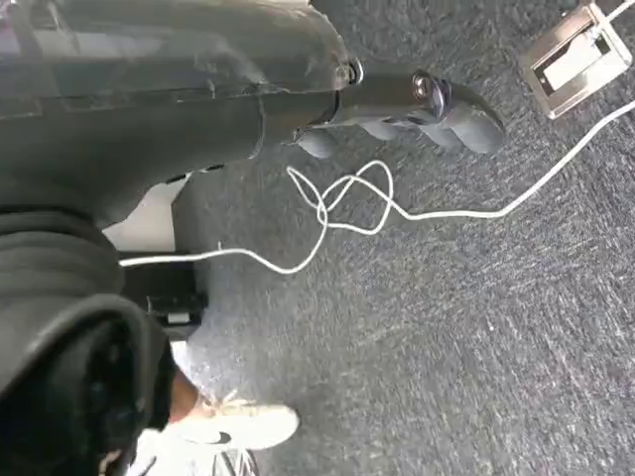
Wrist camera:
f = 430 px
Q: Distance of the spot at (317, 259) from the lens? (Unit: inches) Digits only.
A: 38.9
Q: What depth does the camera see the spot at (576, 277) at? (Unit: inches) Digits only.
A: 21.1
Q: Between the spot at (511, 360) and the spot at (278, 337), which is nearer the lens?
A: spot at (511, 360)
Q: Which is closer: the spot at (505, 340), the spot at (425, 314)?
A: spot at (505, 340)
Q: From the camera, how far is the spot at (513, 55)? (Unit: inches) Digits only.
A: 24.1
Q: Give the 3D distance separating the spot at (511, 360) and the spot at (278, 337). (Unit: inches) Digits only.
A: 25.6
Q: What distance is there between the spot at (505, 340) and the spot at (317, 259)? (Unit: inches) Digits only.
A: 18.7
